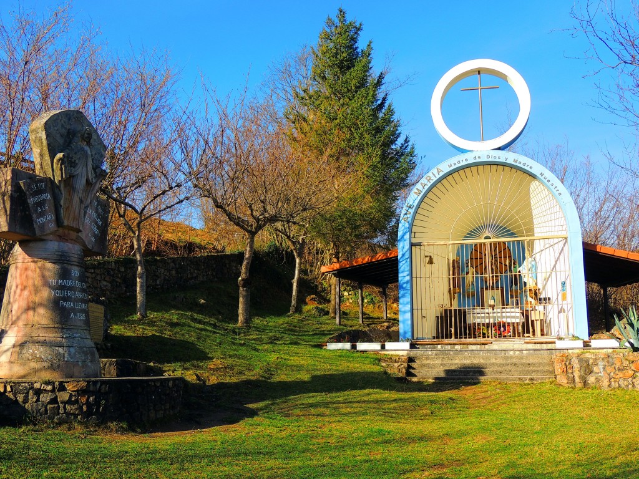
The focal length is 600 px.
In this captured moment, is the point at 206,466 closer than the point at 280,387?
Yes

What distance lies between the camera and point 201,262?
2323 cm

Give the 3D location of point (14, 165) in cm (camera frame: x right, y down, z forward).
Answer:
(-705, -171, 1385)

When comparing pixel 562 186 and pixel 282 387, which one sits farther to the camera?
pixel 562 186

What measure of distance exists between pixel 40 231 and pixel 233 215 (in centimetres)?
976

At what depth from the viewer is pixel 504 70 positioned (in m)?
16.5

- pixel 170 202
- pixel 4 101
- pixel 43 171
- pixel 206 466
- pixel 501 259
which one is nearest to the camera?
pixel 206 466

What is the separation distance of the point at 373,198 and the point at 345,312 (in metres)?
5.40

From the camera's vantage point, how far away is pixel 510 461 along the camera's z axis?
694 centimetres

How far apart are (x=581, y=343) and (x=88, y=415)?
1092 centimetres

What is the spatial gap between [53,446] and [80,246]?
11.1 feet

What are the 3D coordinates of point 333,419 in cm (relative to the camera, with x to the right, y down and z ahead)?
(22, 282, 940)

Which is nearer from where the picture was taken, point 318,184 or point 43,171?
point 43,171

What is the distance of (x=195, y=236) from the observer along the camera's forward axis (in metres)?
29.7

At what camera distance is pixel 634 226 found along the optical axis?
95.6 feet

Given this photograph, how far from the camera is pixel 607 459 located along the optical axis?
271 inches

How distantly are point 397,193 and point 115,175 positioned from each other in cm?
1437

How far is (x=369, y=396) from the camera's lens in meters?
11.1

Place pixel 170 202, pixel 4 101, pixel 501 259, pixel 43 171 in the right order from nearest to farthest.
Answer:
pixel 43 171 < pixel 4 101 < pixel 501 259 < pixel 170 202

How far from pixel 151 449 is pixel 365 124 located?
2113 cm

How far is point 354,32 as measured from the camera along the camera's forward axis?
2897 centimetres

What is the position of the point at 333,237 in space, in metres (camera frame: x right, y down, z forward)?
(0.57, -0.09, 24.41)

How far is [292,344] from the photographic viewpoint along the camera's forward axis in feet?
53.8
